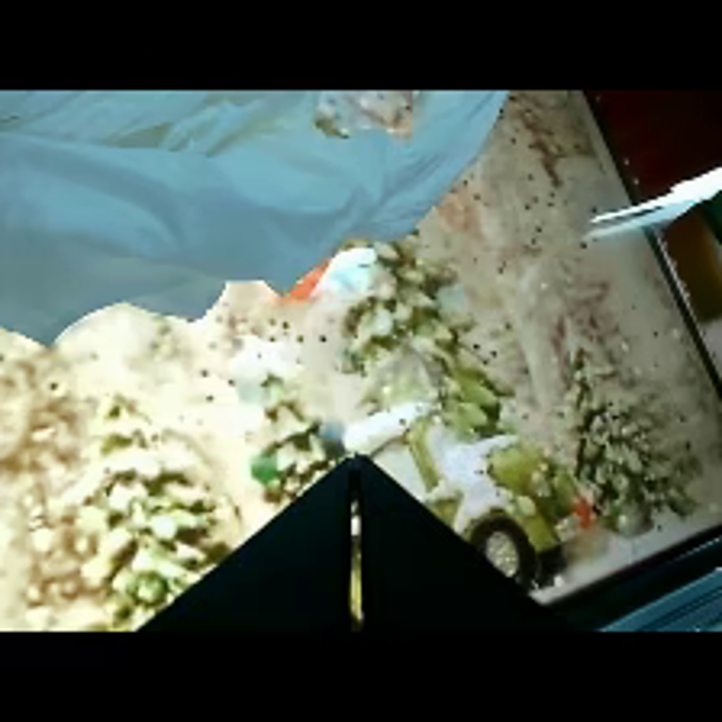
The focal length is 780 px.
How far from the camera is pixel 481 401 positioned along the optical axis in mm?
661

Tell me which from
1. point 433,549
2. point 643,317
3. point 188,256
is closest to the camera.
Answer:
point 433,549

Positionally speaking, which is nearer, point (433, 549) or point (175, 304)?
point (433, 549)

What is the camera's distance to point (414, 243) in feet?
2.24

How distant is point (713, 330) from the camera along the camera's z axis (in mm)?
772

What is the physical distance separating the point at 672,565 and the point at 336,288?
382 millimetres

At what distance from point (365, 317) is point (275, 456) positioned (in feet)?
0.47

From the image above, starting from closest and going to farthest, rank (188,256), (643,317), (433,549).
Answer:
(433,549) → (188,256) → (643,317)

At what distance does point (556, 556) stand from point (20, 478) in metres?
0.42

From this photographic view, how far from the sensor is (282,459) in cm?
59.0

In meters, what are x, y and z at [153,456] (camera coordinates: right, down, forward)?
(-0.132, 0.060, 0.559)

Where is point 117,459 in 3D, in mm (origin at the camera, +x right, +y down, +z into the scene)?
(-156, 61, 551)

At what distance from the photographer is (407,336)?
0.65 meters

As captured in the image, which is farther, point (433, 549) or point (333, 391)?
point (333, 391)

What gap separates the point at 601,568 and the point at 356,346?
0.28 metres

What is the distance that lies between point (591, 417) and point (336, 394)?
0.24m

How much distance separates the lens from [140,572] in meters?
0.54

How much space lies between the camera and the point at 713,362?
75.9cm

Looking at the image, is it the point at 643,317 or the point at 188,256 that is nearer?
the point at 188,256

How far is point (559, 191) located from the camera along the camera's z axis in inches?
29.76

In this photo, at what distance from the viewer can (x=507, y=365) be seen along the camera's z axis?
26.76 inches

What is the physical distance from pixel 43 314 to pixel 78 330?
0.05 metres

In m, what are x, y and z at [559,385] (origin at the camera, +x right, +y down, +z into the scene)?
(0.199, 0.010, 0.693)
